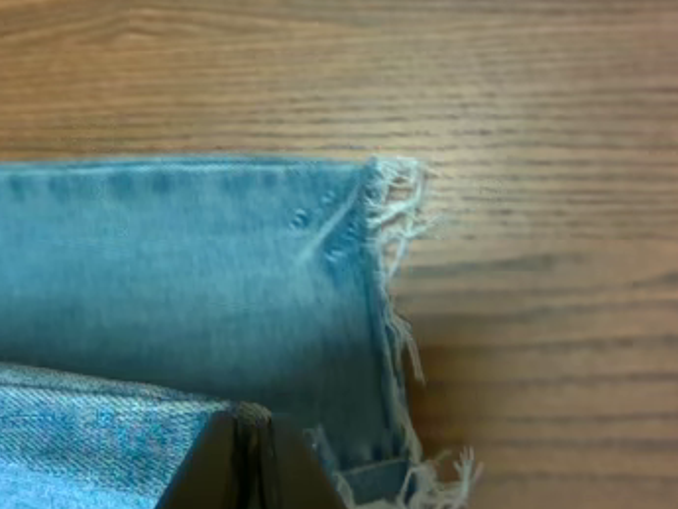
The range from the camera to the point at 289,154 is 9in.
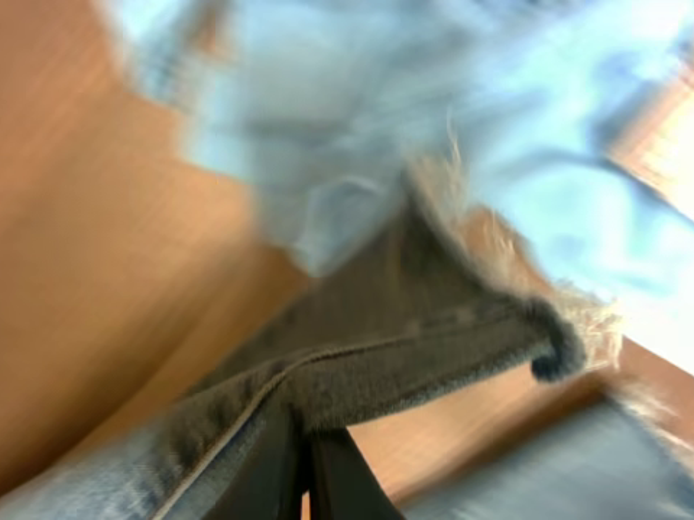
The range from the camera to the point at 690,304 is 10in.
